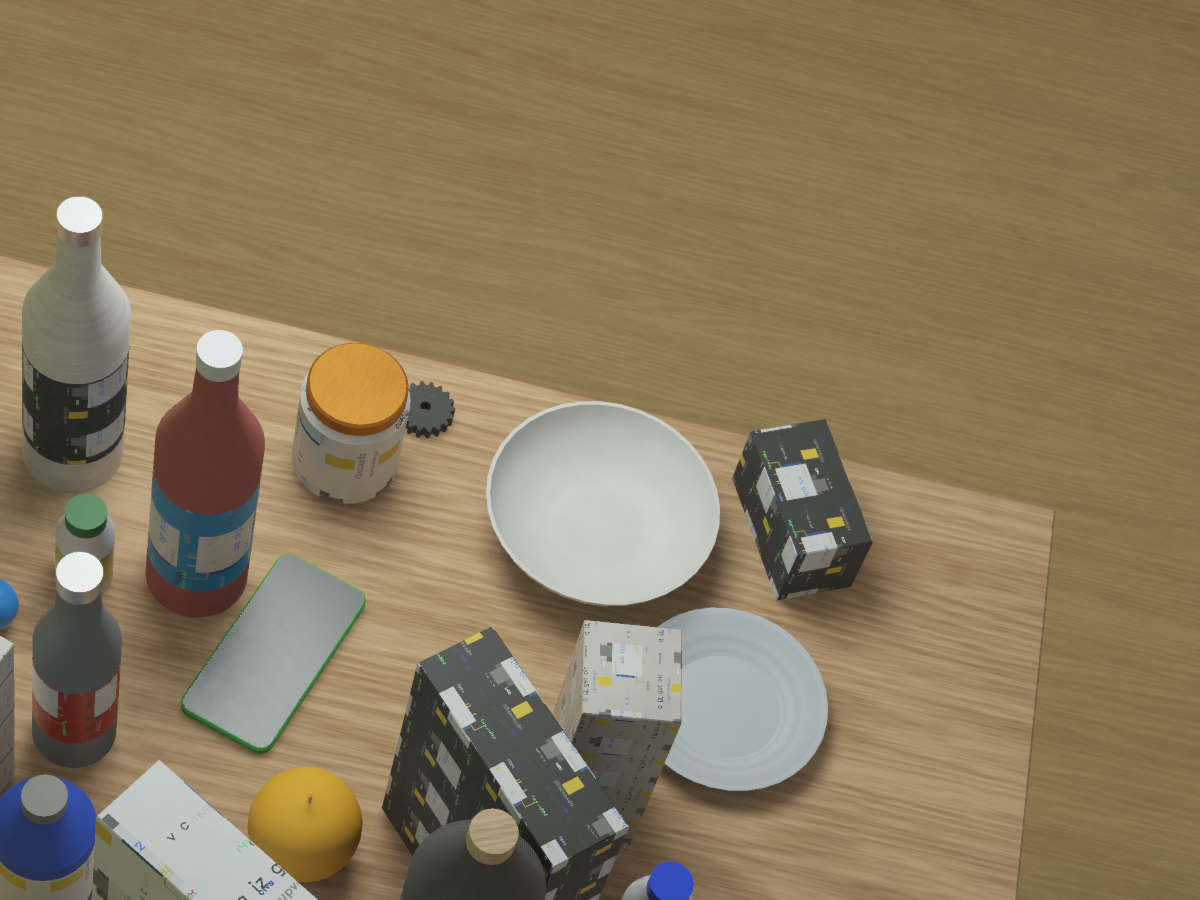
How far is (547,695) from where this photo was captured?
84.35 inches

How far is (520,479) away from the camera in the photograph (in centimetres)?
222.0

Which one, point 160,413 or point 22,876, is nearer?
point 22,876

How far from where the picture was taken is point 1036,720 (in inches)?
118.70

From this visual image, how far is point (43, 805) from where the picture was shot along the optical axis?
1.872m

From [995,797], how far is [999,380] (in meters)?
1.146

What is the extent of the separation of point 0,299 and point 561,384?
0.991m

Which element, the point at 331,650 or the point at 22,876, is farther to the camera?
the point at 331,650

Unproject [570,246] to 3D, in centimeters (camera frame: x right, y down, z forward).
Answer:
(-3.3, -23.0, 324.3)

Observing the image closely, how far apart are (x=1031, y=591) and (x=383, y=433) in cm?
53.4

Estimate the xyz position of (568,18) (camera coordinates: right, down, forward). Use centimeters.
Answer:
(-3.8, -51.5, 342.3)

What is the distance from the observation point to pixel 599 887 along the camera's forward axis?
192.1 centimetres

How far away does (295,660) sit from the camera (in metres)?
2.113

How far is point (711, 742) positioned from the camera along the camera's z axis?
214.0cm

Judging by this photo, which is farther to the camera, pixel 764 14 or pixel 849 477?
pixel 764 14

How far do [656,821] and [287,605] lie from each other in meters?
0.318

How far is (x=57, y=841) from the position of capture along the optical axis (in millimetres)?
1890
